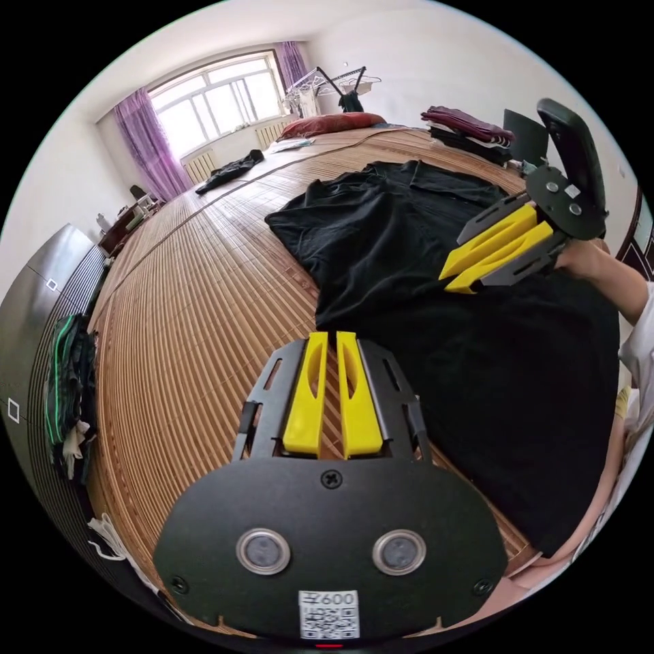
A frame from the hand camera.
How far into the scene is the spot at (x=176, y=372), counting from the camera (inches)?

about 10.8 in

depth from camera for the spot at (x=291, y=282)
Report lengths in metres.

about 0.322 m

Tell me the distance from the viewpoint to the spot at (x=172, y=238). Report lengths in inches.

about 21.9 in

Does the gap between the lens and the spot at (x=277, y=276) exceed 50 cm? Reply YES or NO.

NO

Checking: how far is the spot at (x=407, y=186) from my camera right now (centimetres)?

about 42.8 cm

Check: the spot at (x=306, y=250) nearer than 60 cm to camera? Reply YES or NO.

YES

